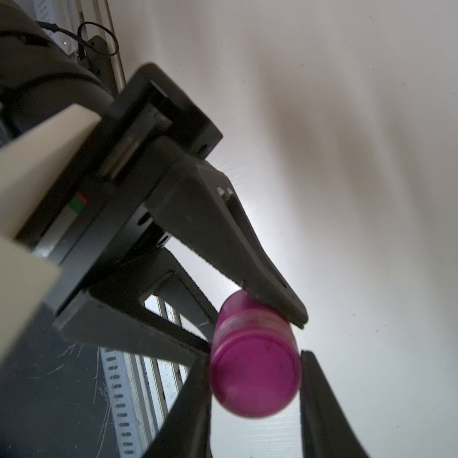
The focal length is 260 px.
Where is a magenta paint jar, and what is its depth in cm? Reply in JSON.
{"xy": [253, 358], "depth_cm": 8.5}
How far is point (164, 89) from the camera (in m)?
0.097
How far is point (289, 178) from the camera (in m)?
0.262
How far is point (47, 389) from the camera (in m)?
0.371
